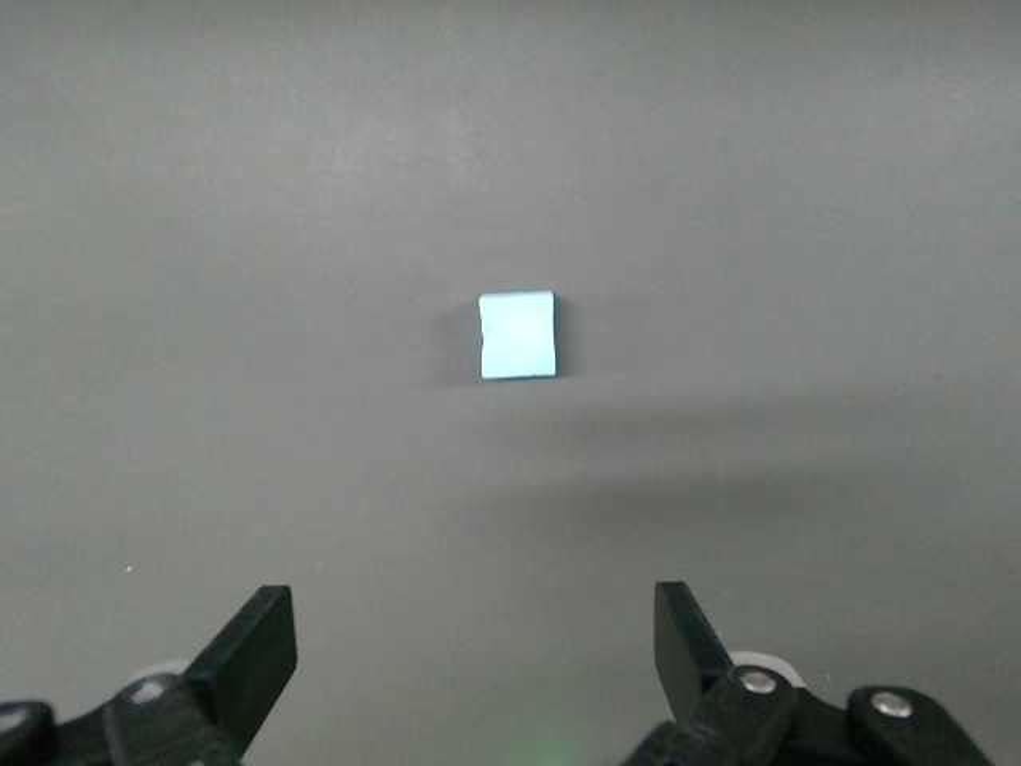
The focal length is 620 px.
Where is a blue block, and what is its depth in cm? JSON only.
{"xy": [519, 350], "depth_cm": 48.1}
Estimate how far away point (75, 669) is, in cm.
60.8
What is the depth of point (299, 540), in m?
0.58
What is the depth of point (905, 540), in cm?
56.4
